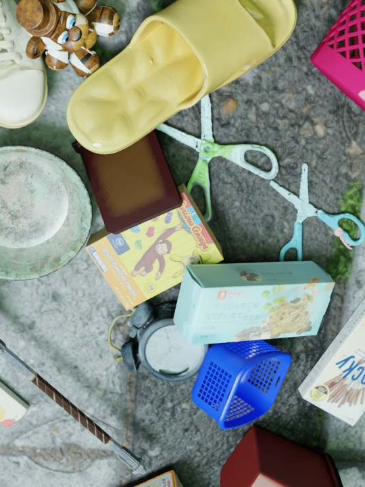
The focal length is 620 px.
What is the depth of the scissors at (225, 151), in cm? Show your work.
Opposite edges: (157, 127), (212, 215)
Physical size across the view ≈ 11.6 cm
Apparent size = √((212 - 157)² + (215 - 127)²) = 104 px
Distance = focal length · physical size / apparent size = 620 · 11.6 / 104 = 69.2 cm
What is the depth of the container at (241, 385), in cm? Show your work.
Opposite edges: (259, 340), (221, 429)
Physical size across the view ≈ 11.4 cm
Apparent size = √((259 - 221)² + (429 - 340)²) = 97 px
Distance = focal length · physical size / apparent size = 620 · 11.4 / 97 = 72.9 cm
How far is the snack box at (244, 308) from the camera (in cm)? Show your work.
Opposite edges: (176, 305), (330, 298)
Physical size across the view ≈ 17.3 cm
Apparent size = √((330 - 176)² + (305 - 298)²) = 154 px
Distance = focal length · physical size / apparent size = 620 · 17.3 / 154 = 69.6 cm
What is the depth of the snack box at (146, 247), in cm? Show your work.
Opposite edges: (104, 277), (205, 220)
Physical size across the view ≈ 13.1 cm
Apparent size = √((205 - 104)² + (277 - 220)²) = 116 px
Distance = focal length · physical size / apparent size = 620 · 13.1 / 116 = 70.0 cm
